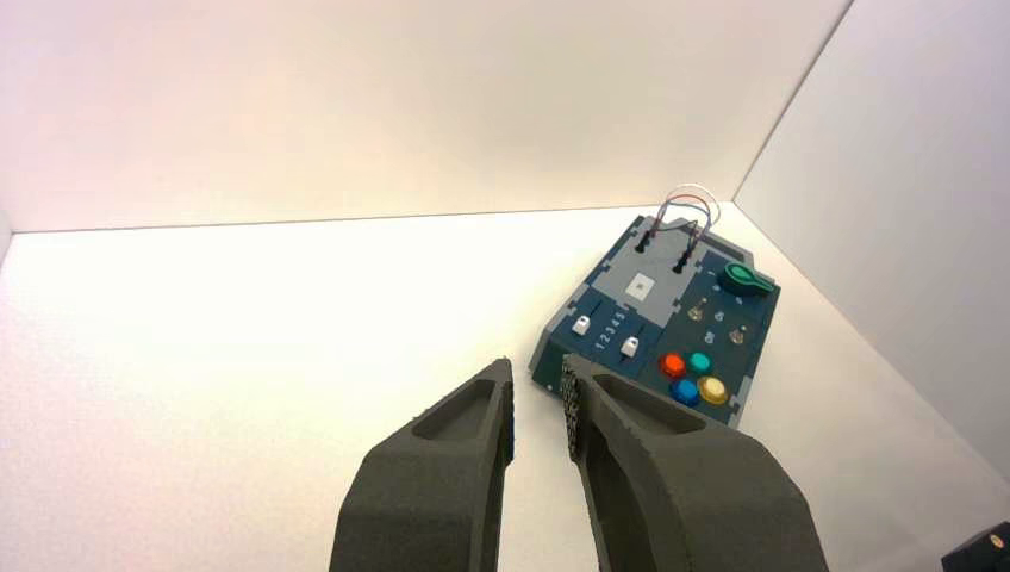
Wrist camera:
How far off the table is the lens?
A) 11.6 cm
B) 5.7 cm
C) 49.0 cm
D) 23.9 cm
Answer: C
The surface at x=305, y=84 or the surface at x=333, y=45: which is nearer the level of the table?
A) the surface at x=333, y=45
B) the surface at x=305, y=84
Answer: B
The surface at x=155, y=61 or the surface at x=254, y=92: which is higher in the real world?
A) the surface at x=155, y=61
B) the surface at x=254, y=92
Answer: A
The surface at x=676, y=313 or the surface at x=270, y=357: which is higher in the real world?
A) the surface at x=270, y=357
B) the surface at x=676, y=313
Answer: B
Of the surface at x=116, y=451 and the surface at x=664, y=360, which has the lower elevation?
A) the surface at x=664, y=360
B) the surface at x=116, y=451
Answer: B
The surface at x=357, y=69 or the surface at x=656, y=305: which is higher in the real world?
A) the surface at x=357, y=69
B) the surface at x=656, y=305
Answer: A
